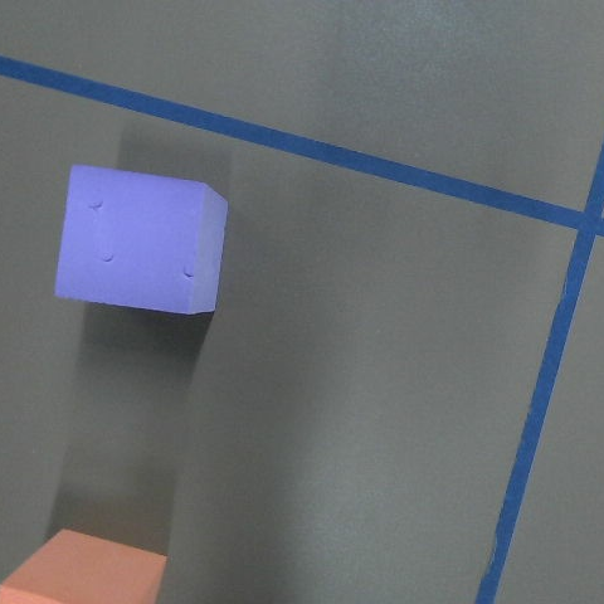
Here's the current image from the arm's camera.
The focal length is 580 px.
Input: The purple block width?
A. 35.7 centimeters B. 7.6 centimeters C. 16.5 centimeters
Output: B. 7.6 centimeters
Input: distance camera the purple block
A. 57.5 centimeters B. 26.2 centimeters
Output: B. 26.2 centimeters
